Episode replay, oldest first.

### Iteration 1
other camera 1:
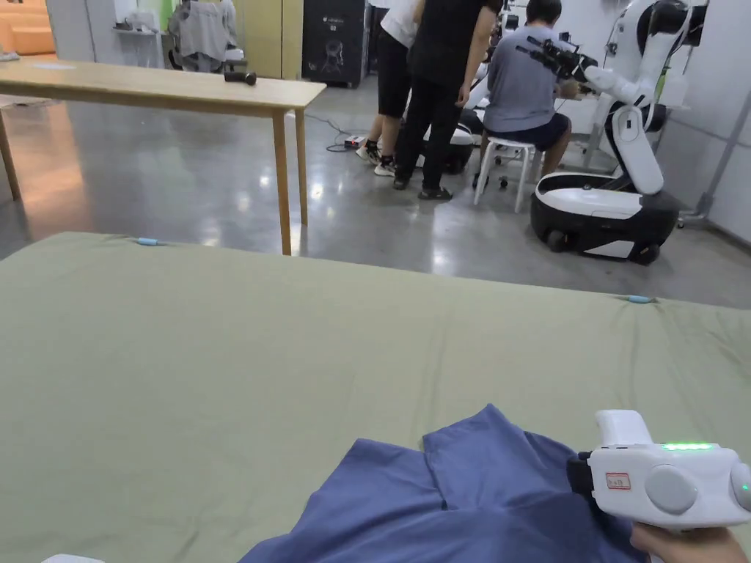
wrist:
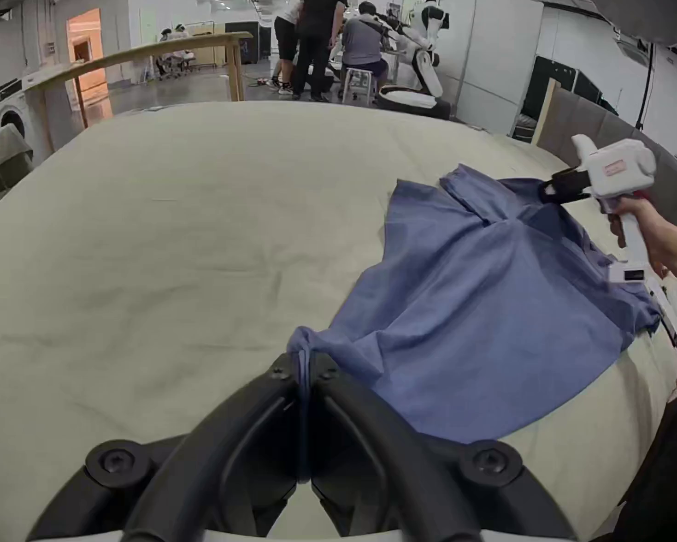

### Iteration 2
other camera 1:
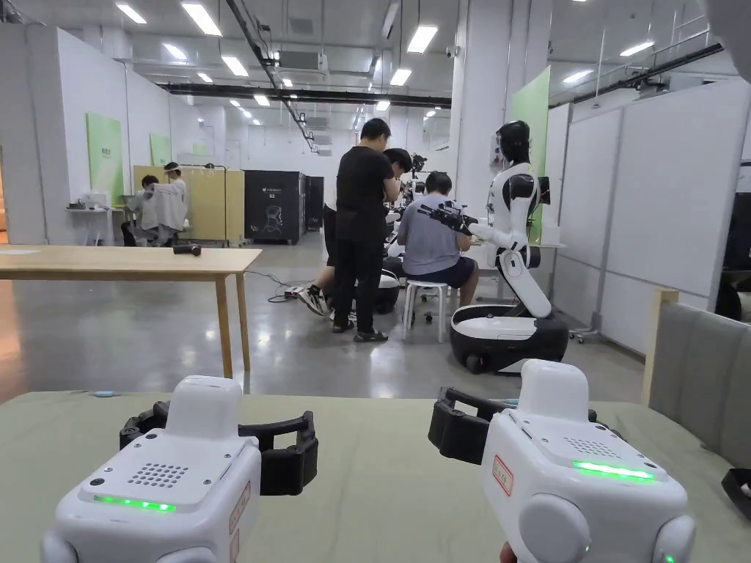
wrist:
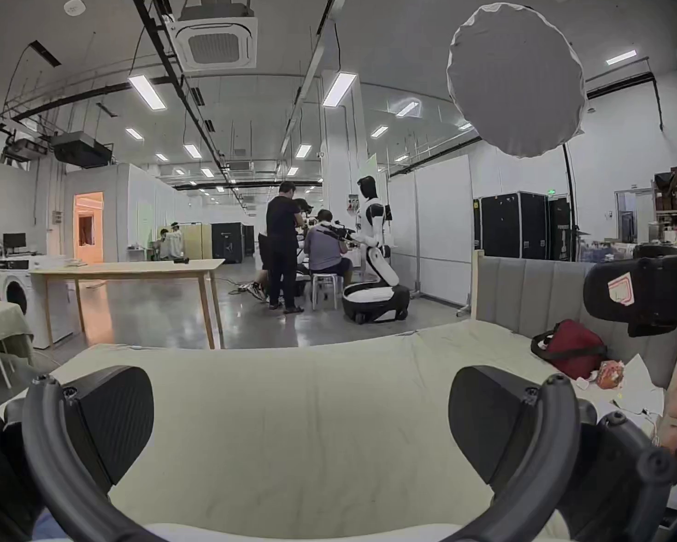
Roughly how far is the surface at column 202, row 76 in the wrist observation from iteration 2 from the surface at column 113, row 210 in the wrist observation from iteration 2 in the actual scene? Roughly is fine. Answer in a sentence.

The surface at column 113, row 210 in the wrist observation from iteration 2 lies at a distance from the surface at column 202, row 76 in the wrist observation from iteration 2 of about 4.19 meters.

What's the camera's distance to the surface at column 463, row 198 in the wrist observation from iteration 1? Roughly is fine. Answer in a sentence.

The image puts the surface at column 463, row 198 in the wrist observation from iteration 1 at a depth of 0.39 meters.

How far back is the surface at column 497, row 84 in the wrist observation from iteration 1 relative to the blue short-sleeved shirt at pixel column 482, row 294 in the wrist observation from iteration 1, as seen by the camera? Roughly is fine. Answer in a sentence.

How much farther the surface at column 497, row 84 in the wrist observation from iteration 1 is than the blue short-sleeved shirt at pixel column 482, row 294 in the wrist observation from iteration 1 from the camera: 1.83 meters.

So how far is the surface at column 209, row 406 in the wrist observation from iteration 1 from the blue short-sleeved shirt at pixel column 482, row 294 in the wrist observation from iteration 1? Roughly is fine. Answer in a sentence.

The distance from the surface at column 209, row 406 in the wrist observation from iteration 1 to the blue short-sleeved shirt at pixel column 482, row 294 in the wrist observation from iteration 1 is 0.25 meters.

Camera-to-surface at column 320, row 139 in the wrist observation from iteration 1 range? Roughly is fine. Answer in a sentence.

The surface at column 320, row 139 in the wrist observation from iteration 1 is at a depth of 0.52 meters.

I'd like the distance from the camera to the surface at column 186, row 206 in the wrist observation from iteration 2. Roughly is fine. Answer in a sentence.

Along the camera's viewing axis, the surface at column 186, row 206 in the wrist observation from iteration 2 is 7.01 meters out.

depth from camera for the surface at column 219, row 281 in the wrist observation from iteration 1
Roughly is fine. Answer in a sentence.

The distance from the camera to the surface at column 219, row 281 in the wrist observation from iteration 1 is 0.23 meters.

